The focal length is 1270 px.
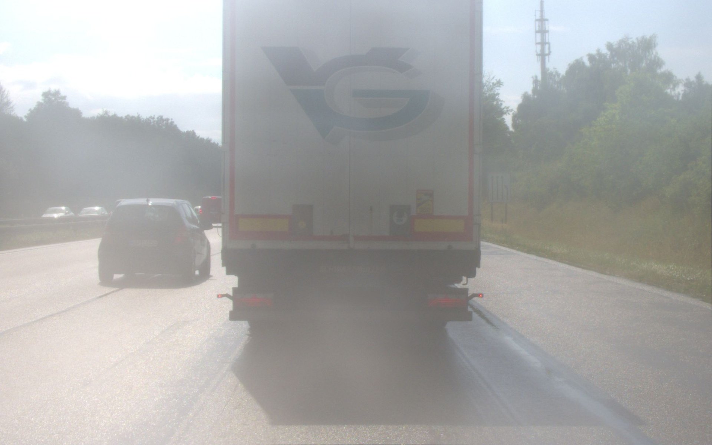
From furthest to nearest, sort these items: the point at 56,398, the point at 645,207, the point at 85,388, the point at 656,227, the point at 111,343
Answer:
the point at 645,207, the point at 656,227, the point at 111,343, the point at 85,388, the point at 56,398

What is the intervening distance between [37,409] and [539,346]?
20.1ft

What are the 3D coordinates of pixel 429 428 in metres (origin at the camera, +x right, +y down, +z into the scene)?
(0.51, 1.41, 8.55)

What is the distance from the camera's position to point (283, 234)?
12186 millimetres

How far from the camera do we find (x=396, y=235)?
12463 mm

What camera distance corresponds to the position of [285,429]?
28.2ft

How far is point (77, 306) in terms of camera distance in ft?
59.2

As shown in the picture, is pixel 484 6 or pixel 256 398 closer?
pixel 256 398

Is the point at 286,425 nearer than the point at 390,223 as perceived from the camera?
Yes

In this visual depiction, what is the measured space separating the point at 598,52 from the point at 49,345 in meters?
6.34

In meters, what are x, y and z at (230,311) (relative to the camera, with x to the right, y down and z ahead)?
(-1.19, 0.89, 12.21)

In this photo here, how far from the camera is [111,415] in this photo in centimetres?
908

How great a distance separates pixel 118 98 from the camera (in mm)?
12073

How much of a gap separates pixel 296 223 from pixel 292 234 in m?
0.11

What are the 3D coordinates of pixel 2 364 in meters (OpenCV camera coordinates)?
(-3.29, 1.36, 11.88)

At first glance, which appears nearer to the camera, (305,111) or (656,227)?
(305,111)

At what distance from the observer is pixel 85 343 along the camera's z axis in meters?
13.4

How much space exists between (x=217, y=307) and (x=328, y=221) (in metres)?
1.36

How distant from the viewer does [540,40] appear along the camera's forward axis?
12.1 m

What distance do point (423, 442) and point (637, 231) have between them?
1841 inches

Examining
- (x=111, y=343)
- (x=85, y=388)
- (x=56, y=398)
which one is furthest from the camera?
(x=111, y=343)

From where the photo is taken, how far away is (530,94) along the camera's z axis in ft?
40.4

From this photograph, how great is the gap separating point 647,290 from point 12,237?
25.2m
